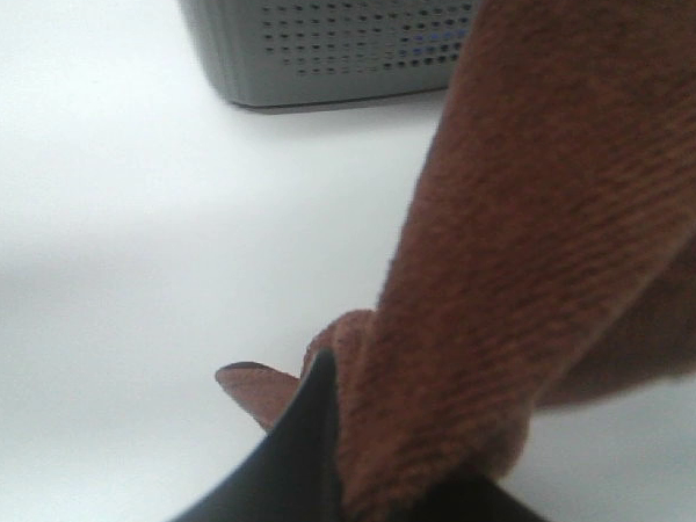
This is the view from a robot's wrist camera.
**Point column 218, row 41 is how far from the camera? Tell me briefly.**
Depth: 0.276 m.

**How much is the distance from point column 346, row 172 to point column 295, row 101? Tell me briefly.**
About 0.050 m, straight-line.

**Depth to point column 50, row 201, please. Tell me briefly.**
0.280 m from the camera.

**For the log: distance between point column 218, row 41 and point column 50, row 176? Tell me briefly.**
They're about 0.106 m apart.

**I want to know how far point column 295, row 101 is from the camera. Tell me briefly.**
The camera is 0.317 m from point column 295, row 101.

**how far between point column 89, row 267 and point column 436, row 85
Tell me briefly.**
0.211 m or so.

